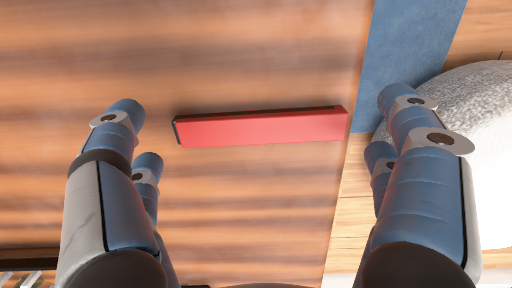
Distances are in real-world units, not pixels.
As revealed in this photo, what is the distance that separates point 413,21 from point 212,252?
990 mm

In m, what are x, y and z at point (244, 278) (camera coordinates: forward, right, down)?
(0.321, -0.017, 0.197)

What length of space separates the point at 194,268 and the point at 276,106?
10.38 inches

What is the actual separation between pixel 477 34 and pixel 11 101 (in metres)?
1.276

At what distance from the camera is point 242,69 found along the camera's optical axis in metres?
0.159

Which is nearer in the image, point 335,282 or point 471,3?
point 471,3

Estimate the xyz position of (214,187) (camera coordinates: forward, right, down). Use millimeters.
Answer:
(223, -42, 44)

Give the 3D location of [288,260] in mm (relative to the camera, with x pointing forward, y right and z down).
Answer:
(294, 44, 156)

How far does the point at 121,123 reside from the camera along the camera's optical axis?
10.1cm

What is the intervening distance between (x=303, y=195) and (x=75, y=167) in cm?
19.6

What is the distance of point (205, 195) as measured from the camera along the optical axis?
0.229 metres

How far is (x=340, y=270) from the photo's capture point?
1738 mm

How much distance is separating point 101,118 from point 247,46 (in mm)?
99

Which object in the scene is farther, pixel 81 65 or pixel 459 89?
pixel 459 89

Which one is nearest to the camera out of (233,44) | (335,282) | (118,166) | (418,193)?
(418,193)

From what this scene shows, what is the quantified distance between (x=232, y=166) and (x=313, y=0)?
0.144m

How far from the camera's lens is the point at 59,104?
0.175 meters

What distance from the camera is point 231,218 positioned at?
24.9cm

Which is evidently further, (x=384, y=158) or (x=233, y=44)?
(x=233, y=44)

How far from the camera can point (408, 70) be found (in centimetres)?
88.2

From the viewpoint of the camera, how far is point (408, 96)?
0.103 meters

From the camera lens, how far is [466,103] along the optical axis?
0.688m

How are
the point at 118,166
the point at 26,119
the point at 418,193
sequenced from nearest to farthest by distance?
the point at 418,193 → the point at 118,166 → the point at 26,119
